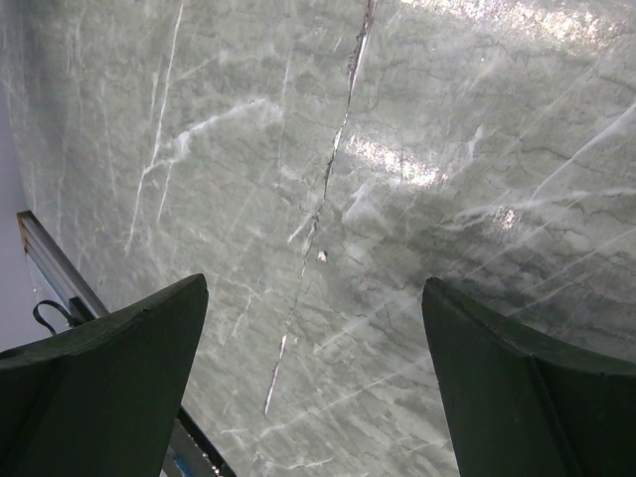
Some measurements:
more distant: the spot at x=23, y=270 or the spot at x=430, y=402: The spot at x=23, y=270
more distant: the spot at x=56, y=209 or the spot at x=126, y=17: The spot at x=56, y=209
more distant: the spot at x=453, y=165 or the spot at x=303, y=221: The spot at x=303, y=221
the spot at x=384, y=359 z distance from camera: 18 centimetres
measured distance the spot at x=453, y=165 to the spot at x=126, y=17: 23 centimetres
